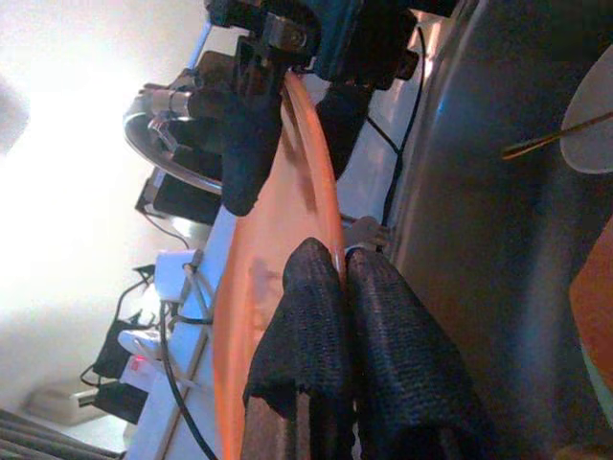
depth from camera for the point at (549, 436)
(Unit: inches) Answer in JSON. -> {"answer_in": 13.3}
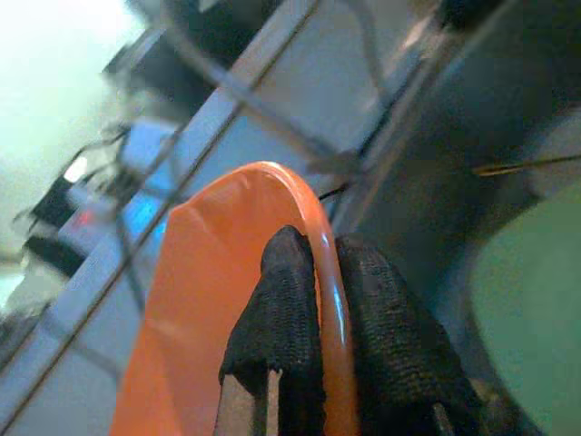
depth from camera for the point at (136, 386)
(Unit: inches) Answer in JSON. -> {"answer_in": 8.6}
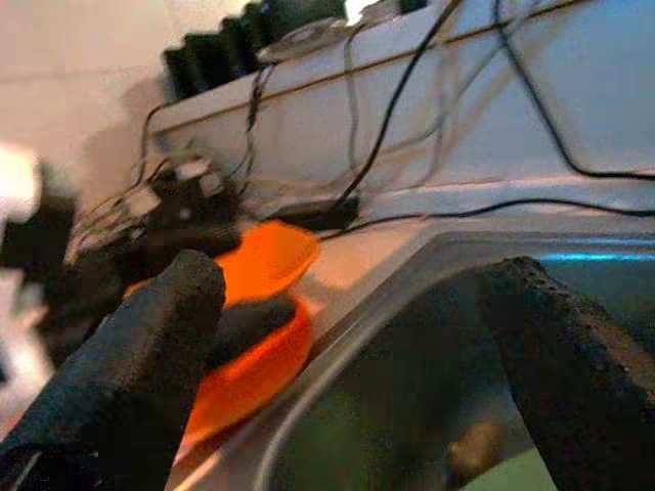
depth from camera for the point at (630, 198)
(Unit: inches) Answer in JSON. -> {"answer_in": 15.0}
